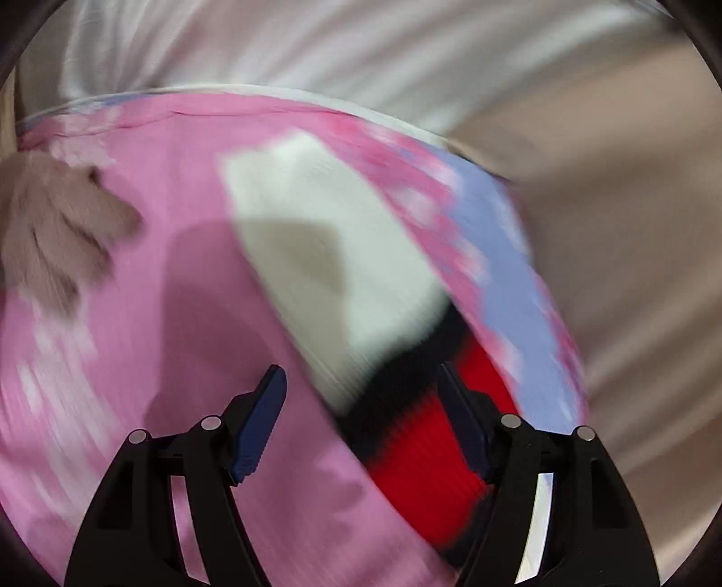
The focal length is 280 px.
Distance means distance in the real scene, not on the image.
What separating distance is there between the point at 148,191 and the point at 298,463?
162mm

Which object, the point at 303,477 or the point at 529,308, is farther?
the point at 529,308

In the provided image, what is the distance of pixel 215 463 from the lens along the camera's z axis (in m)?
0.056

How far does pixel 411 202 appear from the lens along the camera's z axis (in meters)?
0.218

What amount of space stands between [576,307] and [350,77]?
18.72 inches

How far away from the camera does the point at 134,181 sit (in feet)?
0.346

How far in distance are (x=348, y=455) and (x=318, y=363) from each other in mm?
54

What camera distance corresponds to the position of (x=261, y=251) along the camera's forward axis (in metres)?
0.138

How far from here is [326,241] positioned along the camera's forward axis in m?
0.162

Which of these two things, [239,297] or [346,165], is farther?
[346,165]

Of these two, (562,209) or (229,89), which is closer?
(229,89)

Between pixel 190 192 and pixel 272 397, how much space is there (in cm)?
11.6

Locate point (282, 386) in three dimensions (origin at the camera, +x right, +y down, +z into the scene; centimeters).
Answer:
(-3.2, 3.7, 10.7)

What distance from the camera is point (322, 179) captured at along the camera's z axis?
0.573 ft

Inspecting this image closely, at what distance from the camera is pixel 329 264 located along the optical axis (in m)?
0.158

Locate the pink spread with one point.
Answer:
(136, 316)

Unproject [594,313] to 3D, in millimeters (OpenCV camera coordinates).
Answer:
(397, 28, 348)

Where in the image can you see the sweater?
(324, 235)

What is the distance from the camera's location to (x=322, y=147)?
0.609ft
